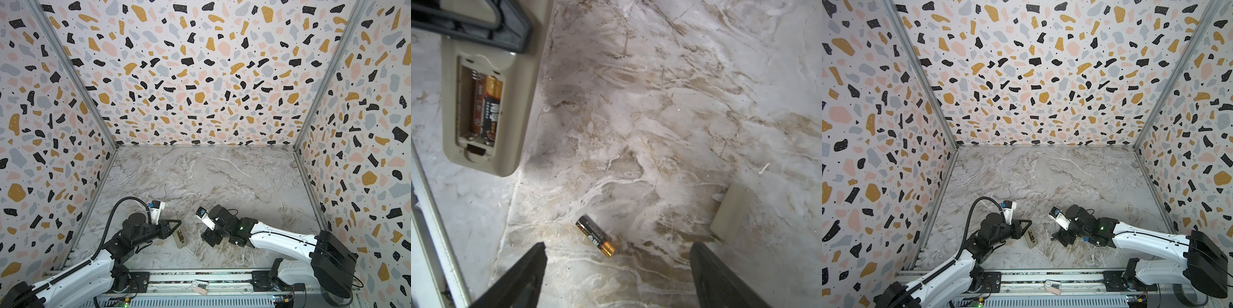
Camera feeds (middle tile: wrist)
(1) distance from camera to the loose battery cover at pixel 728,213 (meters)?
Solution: 0.171 meters.
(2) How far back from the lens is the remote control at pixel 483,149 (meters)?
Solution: 0.126 meters.
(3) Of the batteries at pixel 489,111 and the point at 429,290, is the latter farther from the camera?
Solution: Yep.
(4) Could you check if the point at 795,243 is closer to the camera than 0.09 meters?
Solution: Nope.
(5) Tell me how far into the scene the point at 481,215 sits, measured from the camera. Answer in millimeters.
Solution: 173 millimeters.
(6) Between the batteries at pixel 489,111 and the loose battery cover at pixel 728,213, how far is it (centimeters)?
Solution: 21.7 centimeters.
